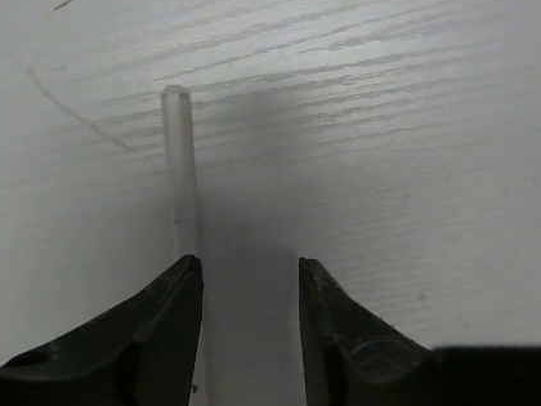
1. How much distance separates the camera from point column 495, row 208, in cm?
16.3 cm
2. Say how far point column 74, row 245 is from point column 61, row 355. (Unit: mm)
92 mm
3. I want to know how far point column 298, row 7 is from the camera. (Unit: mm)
152 mm
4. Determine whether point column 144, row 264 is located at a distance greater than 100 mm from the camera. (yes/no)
yes
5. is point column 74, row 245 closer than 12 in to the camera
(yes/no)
yes
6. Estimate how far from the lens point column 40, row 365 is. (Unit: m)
0.069 m
